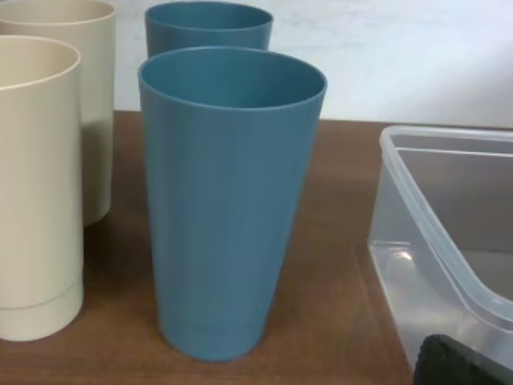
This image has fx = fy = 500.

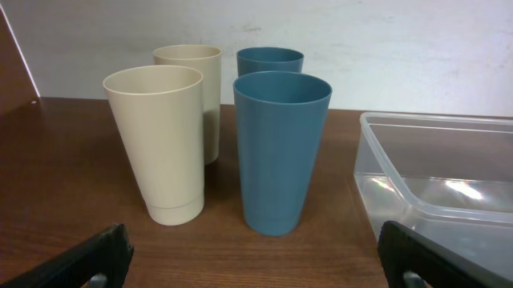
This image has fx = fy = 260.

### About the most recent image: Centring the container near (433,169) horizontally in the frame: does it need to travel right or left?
left

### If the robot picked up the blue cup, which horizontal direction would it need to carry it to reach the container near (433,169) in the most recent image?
right

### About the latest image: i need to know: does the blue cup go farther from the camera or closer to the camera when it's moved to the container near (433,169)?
farther

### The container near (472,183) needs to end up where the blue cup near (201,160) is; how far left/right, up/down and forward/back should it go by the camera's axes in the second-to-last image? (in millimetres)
left by 206mm, up by 8mm and back by 148mm

